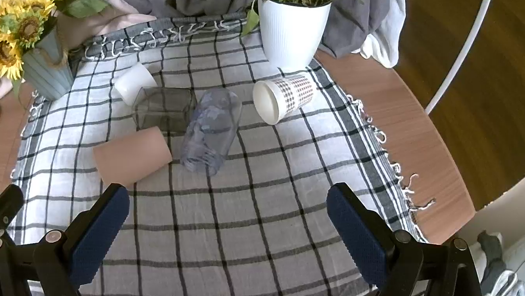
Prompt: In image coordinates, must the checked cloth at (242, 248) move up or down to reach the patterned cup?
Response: Up

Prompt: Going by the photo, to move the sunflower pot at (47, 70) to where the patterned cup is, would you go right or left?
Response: Right

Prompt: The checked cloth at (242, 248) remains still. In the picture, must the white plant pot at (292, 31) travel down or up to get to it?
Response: Down

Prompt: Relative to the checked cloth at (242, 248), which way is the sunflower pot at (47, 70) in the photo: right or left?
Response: Left

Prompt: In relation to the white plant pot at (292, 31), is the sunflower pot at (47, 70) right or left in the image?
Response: Left

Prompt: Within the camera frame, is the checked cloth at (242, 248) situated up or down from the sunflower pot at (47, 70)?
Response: Down

